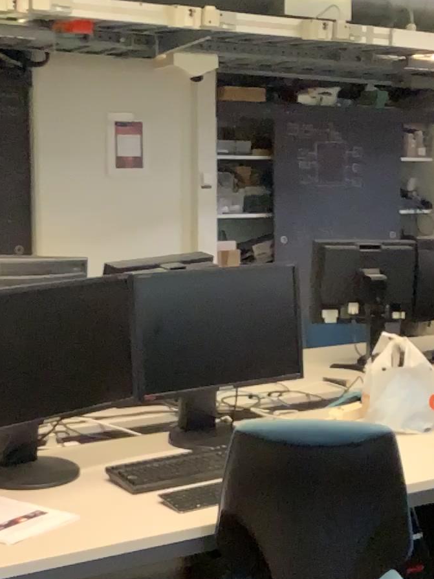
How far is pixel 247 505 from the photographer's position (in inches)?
87.8

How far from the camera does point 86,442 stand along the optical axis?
295 cm

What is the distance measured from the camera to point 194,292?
3.02 m

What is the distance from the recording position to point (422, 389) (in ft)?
10.7

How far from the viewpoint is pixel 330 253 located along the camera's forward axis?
4.27 m

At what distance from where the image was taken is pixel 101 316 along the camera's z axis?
2821 mm

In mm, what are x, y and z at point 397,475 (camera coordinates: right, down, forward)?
(392, 405, 2240)

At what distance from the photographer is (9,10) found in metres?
4.32

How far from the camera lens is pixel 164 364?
2.96m

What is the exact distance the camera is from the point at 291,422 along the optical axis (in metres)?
2.23
